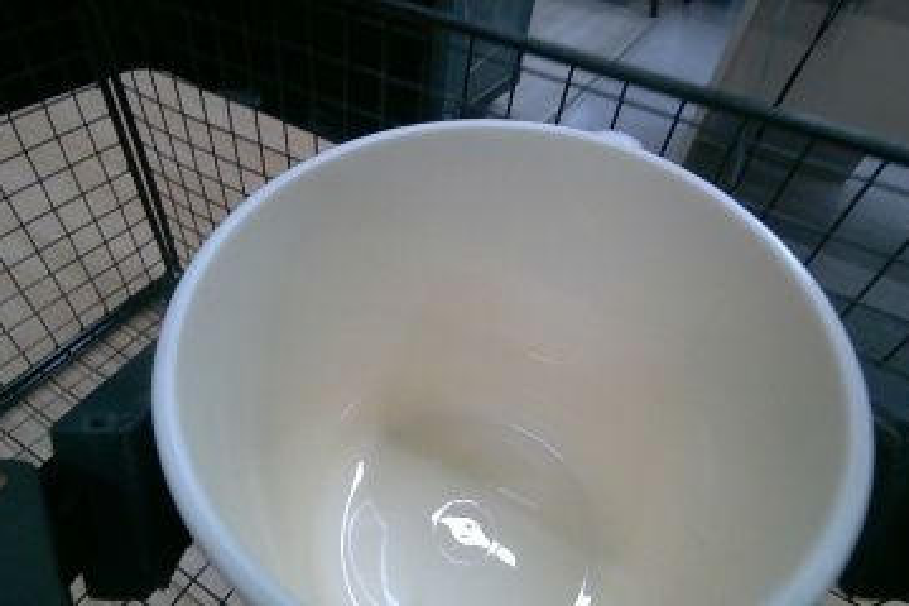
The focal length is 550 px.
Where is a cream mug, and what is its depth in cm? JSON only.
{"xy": [513, 380], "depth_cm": 12.4}
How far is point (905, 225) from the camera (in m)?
1.503
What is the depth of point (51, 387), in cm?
24.0
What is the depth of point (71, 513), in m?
0.063
